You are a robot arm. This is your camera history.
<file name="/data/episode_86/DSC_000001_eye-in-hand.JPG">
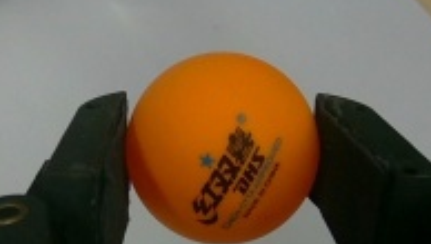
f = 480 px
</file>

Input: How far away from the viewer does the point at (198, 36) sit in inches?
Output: Around 12.5 in.
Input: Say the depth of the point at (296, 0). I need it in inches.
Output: Around 13.4 in.
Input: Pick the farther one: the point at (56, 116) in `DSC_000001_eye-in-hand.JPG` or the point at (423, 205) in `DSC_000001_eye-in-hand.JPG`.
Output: The point at (56, 116) in `DSC_000001_eye-in-hand.JPG`.
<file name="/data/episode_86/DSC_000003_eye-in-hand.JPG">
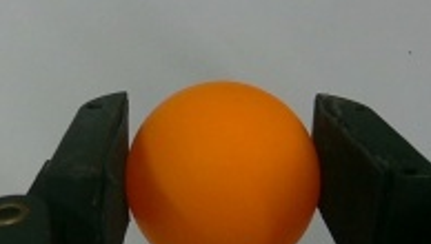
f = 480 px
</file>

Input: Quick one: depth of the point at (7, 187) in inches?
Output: Around 8.1 in.
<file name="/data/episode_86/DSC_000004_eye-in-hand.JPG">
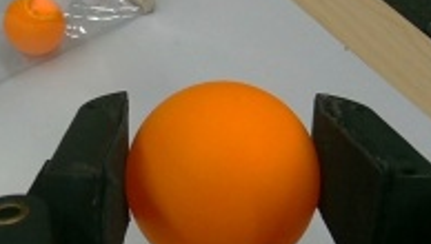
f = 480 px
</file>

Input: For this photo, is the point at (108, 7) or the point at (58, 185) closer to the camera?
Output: The point at (58, 185).
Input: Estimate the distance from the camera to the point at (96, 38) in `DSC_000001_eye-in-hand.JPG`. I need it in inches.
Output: Around 11.9 in.
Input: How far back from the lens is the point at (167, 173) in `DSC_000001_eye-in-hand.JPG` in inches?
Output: Around 3.1 in.
